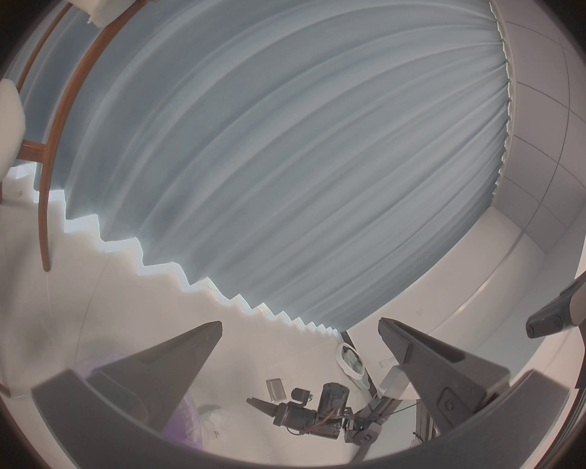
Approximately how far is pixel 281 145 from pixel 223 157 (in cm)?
19.2

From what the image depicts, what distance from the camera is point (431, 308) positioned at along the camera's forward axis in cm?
151.0

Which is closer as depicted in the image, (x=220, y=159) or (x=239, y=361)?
(x=220, y=159)

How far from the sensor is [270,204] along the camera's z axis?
59.7cm

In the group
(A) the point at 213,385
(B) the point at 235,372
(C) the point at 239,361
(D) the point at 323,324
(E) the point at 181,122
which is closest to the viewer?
(E) the point at 181,122

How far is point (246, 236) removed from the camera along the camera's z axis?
614 millimetres

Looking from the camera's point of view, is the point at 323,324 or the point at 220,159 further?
the point at 323,324

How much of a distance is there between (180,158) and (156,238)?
29.8cm

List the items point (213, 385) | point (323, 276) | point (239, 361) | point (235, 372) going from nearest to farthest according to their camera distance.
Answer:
point (213, 385) → point (235, 372) → point (239, 361) → point (323, 276)

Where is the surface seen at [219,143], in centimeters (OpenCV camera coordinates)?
(-23.0, -28.5, 46.3)

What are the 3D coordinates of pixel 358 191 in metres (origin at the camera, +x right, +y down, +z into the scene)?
(0.278, -0.185, 0.673)

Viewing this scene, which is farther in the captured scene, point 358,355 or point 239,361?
point 358,355

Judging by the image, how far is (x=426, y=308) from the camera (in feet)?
5.069

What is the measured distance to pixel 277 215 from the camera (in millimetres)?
594

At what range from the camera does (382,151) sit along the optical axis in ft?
2.075

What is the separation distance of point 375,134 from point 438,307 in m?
2.094

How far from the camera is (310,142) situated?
552 millimetres

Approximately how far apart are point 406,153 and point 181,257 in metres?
1.108

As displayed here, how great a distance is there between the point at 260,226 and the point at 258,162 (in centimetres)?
22.2

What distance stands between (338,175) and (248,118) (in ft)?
1.349

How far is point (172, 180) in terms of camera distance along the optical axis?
477 mm

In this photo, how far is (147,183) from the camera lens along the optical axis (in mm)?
400

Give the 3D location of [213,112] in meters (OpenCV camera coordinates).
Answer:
(-0.214, -0.329, 0.367)
